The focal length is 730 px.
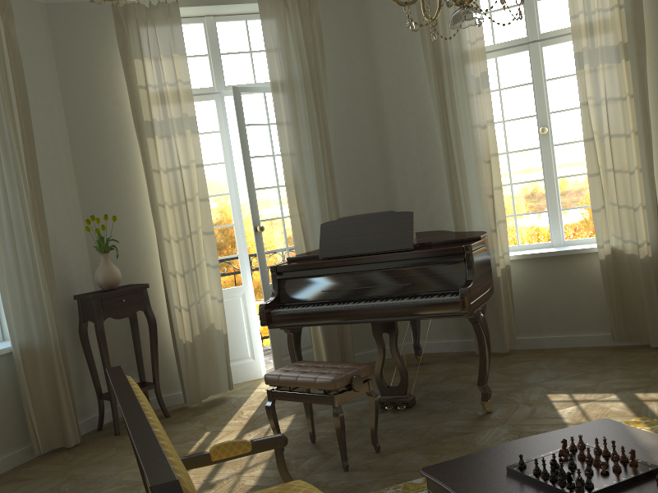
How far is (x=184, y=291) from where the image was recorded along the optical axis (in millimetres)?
6098

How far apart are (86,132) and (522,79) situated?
385 centimetres

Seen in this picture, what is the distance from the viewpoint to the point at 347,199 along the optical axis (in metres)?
6.84

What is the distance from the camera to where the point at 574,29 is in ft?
19.6

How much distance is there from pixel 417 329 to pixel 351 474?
2.53m

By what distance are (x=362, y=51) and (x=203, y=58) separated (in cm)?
148

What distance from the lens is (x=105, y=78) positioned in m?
6.08

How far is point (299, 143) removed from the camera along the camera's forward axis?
6454 mm

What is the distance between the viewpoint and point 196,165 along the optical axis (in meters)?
6.18

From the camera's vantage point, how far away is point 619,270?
6.12 meters

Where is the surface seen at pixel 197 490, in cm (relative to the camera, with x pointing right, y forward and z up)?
(-77, 421, -143)

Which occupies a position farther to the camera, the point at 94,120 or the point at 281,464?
the point at 94,120

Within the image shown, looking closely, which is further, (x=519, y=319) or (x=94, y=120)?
(x=519, y=319)

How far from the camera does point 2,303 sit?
500cm

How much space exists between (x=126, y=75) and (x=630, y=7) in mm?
4042

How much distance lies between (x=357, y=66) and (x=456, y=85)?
3.21ft

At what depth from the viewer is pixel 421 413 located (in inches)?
201

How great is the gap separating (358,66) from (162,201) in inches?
89.1

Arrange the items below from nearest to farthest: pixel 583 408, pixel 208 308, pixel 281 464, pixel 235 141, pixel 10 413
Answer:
1. pixel 281 464
2. pixel 583 408
3. pixel 10 413
4. pixel 208 308
5. pixel 235 141

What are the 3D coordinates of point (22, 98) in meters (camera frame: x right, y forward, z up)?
(-2.27, 5.36, 1.10)

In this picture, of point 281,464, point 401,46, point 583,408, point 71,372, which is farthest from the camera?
point 401,46

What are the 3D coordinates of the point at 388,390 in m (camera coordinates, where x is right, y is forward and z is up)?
(0.44, 5.34, -1.06)

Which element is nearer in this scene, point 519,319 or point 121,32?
point 121,32
